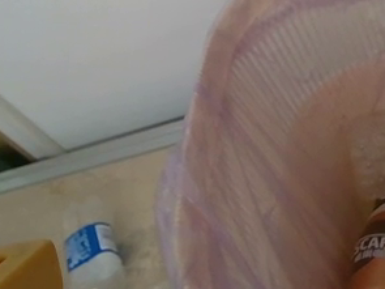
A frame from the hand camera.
Point (92, 88) or point (286, 42): which one is nearer the camera? Answer: point (286, 42)
Find which of point (231, 13) and point (337, 143) lies farther from the camera. Answer: point (337, 143)
Let me know the depth of point (85, 8). Measure in centimetres. Number only. Answer: 66.7
Which one is less deep in the scene, point (324, 241) or point (222, 236)? Answer: point (222, 236)
